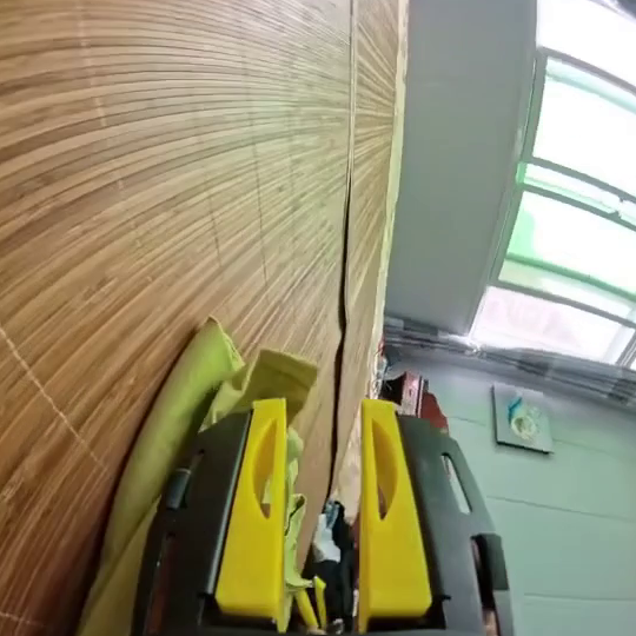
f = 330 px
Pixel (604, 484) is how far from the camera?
148 centimetres.

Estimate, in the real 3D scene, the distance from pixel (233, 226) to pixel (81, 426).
13 centimetres.

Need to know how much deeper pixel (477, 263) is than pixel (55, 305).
196 centimetres.

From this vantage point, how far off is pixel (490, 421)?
196 centimetres.

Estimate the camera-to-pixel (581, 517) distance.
134 centimetres.

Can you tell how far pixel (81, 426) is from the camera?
9 centimetres.

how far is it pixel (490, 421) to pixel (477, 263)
104 centimetres.

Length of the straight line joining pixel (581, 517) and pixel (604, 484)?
36 centimetres.

